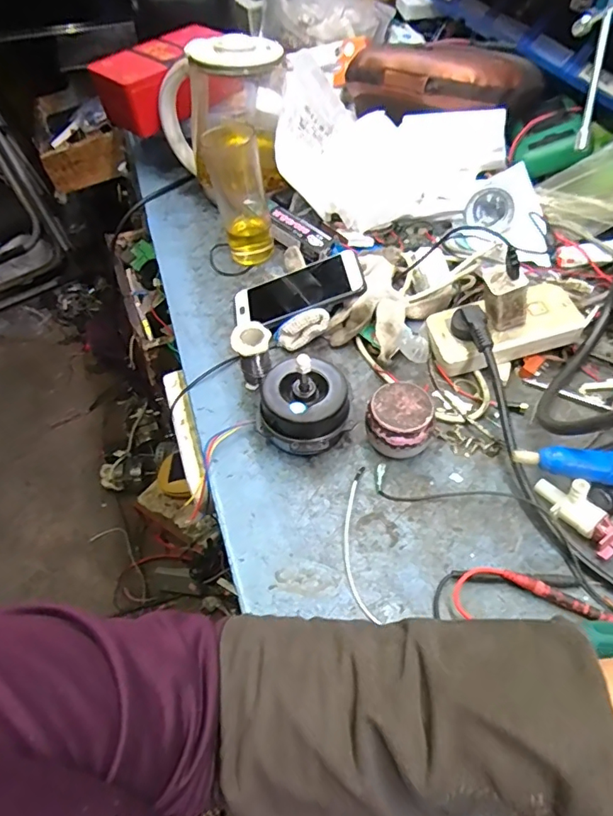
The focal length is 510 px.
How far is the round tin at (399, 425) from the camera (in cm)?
47.0
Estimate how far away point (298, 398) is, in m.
0.43
